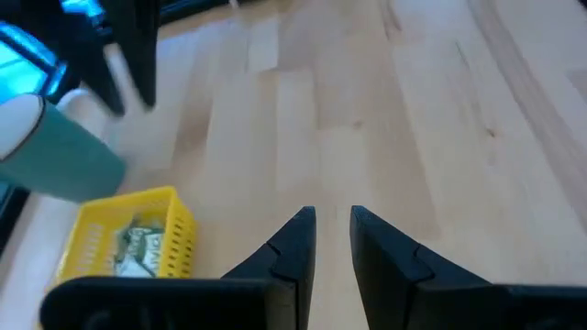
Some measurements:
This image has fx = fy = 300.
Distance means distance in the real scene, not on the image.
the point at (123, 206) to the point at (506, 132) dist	36.5 cm
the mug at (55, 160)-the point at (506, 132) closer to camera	the point at (506, 132)
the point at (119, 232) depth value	31.1 cm
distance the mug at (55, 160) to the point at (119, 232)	9.8 cm
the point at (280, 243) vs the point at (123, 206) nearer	the point at (280, 243)
